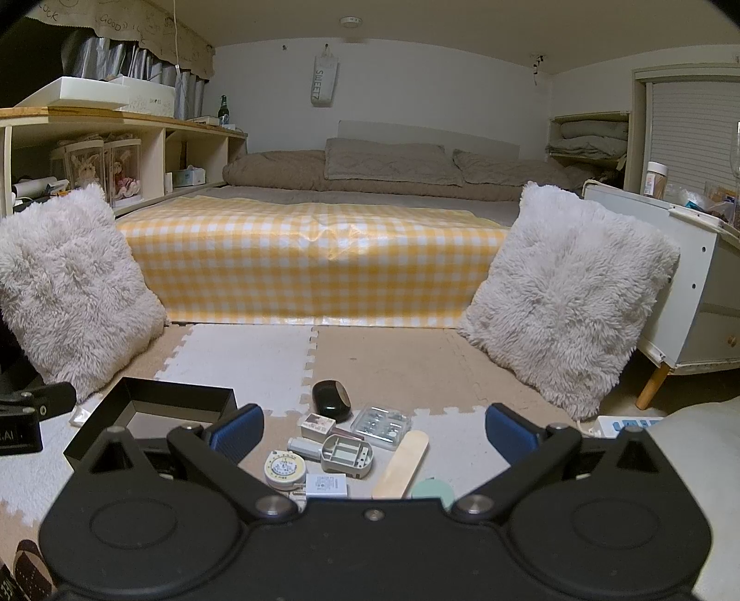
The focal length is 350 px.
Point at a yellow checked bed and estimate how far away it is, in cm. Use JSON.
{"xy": [309, 268], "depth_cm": 67.7}
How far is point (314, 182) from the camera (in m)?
1.612
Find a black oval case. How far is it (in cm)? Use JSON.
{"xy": [330, 399], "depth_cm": 48.8}
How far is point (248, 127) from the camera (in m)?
1.764
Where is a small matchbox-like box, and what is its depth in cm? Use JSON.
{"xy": [316, 423], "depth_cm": 45.3}
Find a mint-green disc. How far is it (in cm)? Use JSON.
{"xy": [432, 490], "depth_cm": 37.6}
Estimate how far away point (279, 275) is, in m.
0.684
